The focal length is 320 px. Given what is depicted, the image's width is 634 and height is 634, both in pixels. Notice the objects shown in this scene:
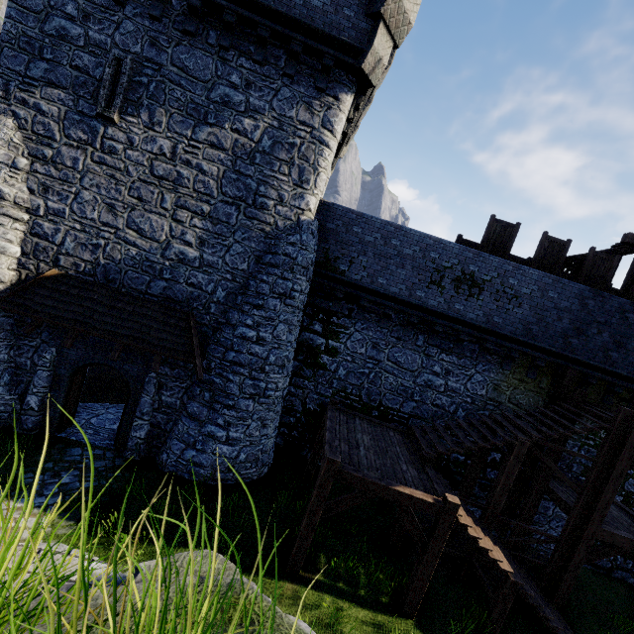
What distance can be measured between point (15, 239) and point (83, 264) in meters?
1.94

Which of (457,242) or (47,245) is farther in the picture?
(457,242)

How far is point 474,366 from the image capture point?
1244 centimetres

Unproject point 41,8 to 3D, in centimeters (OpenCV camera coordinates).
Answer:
(-765, -856, 879)

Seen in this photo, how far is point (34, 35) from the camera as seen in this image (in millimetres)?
8859

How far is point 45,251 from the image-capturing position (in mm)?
9656

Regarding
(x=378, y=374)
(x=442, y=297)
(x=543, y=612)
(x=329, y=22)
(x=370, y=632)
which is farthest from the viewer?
(x=378, y=374)

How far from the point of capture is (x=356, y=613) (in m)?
7.47

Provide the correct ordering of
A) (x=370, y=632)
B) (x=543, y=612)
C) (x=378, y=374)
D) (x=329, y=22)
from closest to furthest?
(x=370, y=632)
(x=543, y=612)
(x=329, y=22)
(x=378, y=374)

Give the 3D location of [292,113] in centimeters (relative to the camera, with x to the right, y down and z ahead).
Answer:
(-75, -631, 983)

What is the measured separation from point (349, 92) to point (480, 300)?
839cm

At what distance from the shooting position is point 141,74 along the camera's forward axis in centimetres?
927

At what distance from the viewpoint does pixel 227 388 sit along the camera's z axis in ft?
33.2

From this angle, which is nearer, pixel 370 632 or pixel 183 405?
pixel 370 632

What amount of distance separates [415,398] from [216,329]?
8123mm

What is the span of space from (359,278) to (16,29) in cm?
1230

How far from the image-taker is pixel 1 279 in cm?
943

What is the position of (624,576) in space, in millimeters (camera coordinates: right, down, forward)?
(12394, 10438, 12773)

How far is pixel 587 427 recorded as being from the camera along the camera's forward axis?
905 centimetres

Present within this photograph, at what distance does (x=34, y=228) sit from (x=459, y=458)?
16.8 meters

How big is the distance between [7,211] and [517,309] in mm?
16819

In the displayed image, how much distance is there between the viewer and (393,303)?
12078mm

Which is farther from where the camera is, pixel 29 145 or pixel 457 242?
pixel 457 242
